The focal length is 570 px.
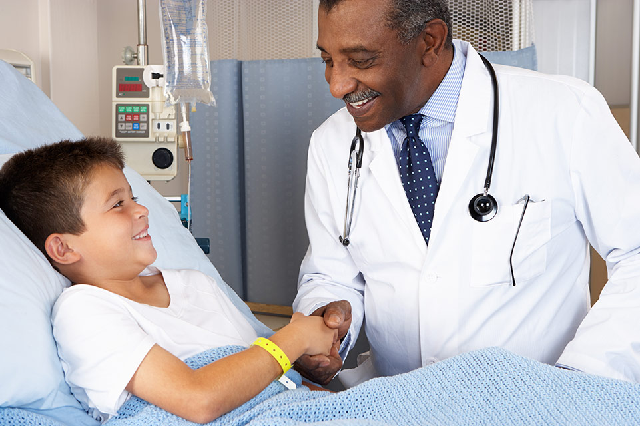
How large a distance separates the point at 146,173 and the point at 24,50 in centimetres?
114

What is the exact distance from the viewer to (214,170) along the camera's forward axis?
8.53 ft

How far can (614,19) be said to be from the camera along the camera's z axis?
2508mm

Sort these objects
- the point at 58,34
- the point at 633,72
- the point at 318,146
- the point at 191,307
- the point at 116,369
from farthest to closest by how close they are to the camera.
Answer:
1. the point at 58,34
2. the point at 633,72
3. the point at 318,146
4. the point at 191,307
5. the point at 116,369

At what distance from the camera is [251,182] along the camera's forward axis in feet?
8.44

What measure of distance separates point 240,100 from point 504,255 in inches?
62.6

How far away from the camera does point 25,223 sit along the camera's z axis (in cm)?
116

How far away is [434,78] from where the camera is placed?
1.45 metres

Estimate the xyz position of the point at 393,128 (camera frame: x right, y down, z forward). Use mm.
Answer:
(196, -227, 1532)

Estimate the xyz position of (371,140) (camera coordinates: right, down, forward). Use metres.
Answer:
(0.14, -0.19, 1.51)

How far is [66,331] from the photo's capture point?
100 centimetres

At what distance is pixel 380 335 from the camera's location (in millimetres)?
1500

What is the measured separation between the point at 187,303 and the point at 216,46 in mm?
1575

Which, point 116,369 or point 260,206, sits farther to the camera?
point 260,206

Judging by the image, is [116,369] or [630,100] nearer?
[116,369]

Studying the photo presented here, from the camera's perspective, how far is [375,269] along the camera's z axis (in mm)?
1486

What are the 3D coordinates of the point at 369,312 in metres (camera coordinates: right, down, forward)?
(0.13, 0.27, 1.53)

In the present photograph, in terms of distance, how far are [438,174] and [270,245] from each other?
51.0 inches

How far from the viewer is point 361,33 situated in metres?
1.28

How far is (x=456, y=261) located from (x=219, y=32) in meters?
1.63

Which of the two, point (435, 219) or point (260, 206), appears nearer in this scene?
point (435, 219)

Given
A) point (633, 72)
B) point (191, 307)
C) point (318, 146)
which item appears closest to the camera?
point (191, 307)

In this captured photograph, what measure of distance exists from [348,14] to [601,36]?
1825 millimetres
